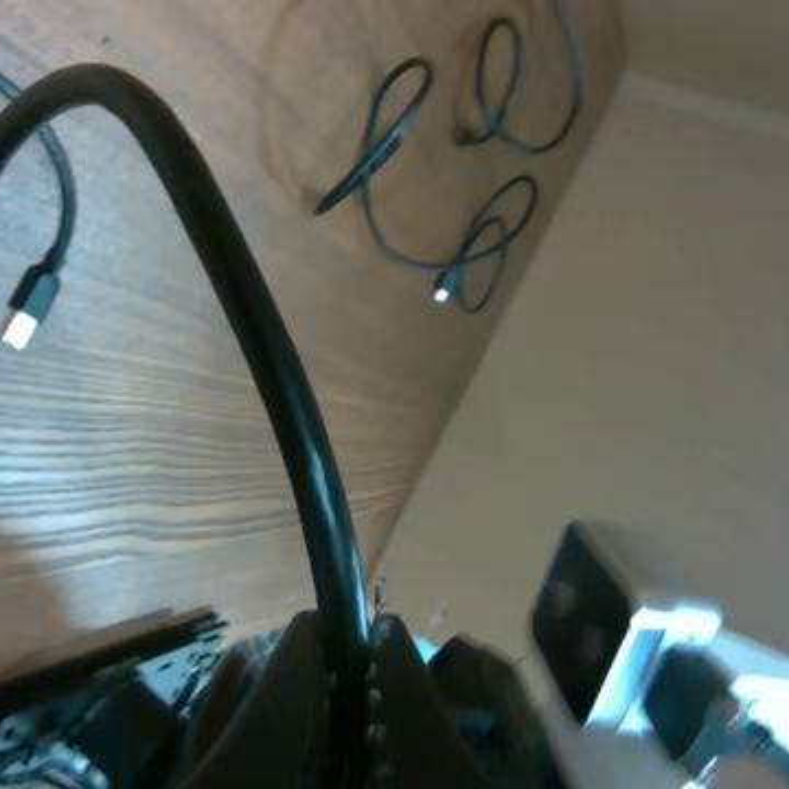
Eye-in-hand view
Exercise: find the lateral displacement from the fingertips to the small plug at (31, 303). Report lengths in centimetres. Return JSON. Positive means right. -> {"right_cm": -14.3}
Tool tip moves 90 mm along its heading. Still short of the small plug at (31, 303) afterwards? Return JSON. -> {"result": true}
